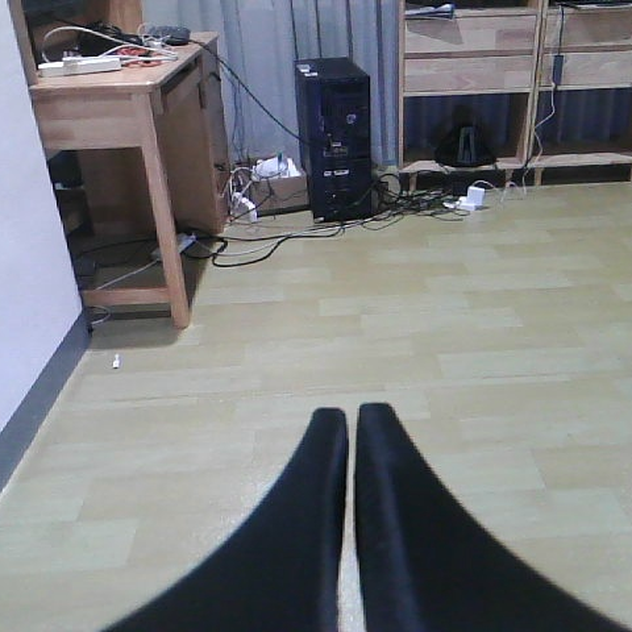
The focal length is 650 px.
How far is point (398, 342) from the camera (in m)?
1.870
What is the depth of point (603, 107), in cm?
323.4
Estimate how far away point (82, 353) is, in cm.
184.1
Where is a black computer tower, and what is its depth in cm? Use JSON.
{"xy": [333, 88], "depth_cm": 247.1}
